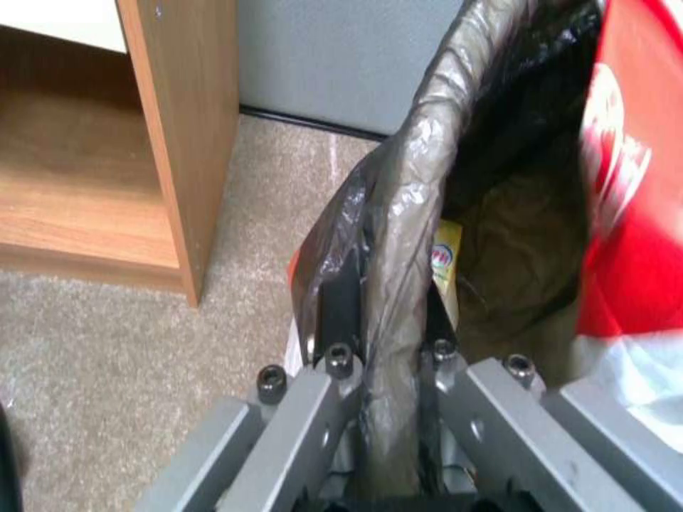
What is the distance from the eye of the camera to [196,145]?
33.8 centimetres

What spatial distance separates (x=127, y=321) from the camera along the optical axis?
1.303 ft

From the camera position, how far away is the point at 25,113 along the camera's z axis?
0.412 meters

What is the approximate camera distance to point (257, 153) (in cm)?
54.9

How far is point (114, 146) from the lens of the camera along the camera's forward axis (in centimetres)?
42.1

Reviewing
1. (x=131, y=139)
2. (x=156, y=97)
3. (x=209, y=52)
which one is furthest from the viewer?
(x=131, y=139)

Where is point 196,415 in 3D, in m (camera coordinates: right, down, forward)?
(-0.151, 0.121, 0.361)

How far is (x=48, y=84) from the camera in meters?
0.440

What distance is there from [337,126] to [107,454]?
47.1 cm

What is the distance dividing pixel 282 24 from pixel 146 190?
251mm

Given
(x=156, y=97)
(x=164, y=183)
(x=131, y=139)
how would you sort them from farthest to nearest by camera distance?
(x=131, y=139)
(x=164, y=183)
(x=156, y=97)

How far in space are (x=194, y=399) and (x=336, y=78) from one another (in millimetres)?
397

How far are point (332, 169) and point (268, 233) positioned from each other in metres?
0.144

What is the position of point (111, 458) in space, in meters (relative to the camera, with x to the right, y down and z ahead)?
(-0.219, 0.141, 0.328)

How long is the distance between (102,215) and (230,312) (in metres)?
0.158

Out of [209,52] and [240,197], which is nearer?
[209,52]

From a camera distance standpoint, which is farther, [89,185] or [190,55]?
[89,185]

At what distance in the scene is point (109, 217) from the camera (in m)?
0.378

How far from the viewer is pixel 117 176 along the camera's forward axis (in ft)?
1.322

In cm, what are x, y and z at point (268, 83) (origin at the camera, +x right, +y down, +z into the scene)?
(-11.7, -21.2, 55.5)

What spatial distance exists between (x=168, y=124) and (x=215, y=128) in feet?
0.535

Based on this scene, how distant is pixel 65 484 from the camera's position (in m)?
0.312
